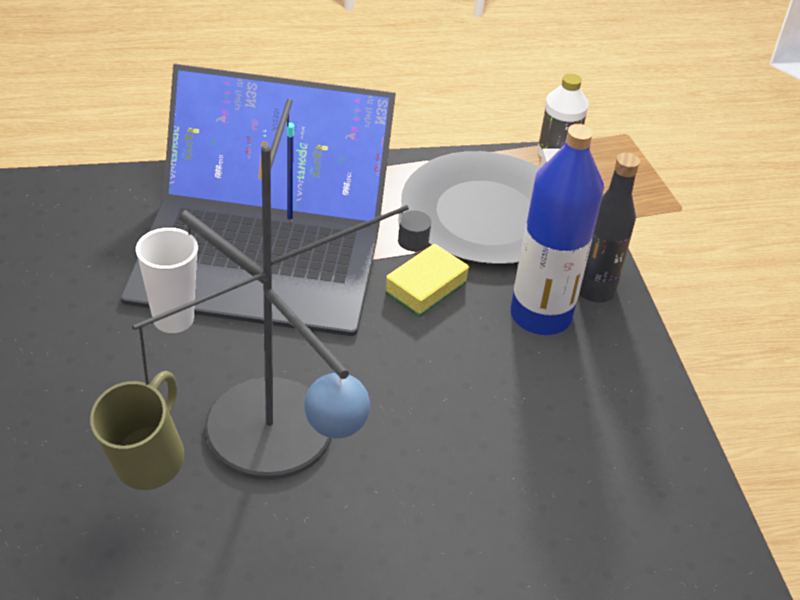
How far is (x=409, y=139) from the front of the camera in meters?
2.978

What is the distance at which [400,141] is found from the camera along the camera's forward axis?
2969 mm

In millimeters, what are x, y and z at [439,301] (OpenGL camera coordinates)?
(55, -2, -1634)

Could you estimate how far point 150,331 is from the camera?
5.116 feet

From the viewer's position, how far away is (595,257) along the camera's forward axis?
1.608m

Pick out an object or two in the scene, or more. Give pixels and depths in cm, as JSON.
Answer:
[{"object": "laptop", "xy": [230, 191], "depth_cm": 172.6}, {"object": "bottle", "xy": [562, 113], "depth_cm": 182.1}]

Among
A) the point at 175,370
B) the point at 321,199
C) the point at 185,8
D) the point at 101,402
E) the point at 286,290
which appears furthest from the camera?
the point at 185,8

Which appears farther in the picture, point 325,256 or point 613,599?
point 325,256

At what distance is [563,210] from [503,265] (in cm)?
26.3

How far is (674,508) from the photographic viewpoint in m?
1.409

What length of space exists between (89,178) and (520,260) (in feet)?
2.242

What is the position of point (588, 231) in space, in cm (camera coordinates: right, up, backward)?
(24.1, 8.7, -149.1)

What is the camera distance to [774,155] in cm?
303.8

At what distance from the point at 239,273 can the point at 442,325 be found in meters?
0.293

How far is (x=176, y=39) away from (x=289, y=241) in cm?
173.8

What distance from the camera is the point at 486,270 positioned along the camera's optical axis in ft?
5.554

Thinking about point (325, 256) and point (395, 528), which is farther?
point (325, 256)

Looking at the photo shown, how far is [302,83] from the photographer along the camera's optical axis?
168.3 cm
